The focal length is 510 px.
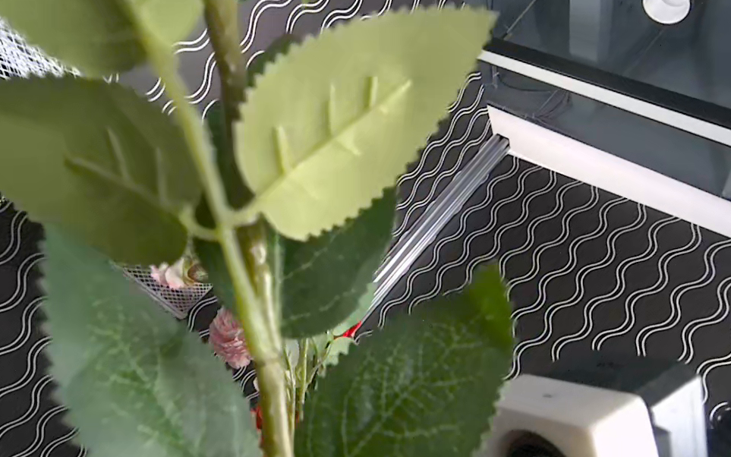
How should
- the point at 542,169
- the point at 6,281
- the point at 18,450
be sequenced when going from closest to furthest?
the point at 6,281 < the point at 18,450 < the point at 542,169

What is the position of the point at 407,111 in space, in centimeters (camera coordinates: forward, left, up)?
(8.3, -0.6, 1.7)

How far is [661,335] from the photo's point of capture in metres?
0.790

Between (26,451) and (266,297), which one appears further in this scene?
(26,451)

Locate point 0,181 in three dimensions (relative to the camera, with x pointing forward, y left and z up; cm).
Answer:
(7.3, 5.7, 0.7)

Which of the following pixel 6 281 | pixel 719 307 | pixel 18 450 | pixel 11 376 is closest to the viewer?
pixel 6 281

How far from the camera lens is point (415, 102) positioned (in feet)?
0.273

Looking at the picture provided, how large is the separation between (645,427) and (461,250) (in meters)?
0.881

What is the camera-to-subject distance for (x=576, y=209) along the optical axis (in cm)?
93.7

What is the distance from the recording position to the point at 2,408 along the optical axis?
594mm

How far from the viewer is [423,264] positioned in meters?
0.998

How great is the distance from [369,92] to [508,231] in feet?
3.019

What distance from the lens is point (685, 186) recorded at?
2.919ft

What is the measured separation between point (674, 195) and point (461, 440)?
3.037 feet

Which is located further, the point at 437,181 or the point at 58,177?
the point at 437,181

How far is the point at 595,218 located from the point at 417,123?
2.986ft

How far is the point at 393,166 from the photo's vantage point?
0.275ft

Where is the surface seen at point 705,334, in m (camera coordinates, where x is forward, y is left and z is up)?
(0.773, -0.465, -0.143)

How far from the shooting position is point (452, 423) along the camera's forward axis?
3.54 inches

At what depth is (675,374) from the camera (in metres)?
0.117

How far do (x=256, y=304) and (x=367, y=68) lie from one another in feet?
0.125

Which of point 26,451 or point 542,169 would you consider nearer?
point 26,451

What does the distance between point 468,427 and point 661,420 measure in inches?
1.95
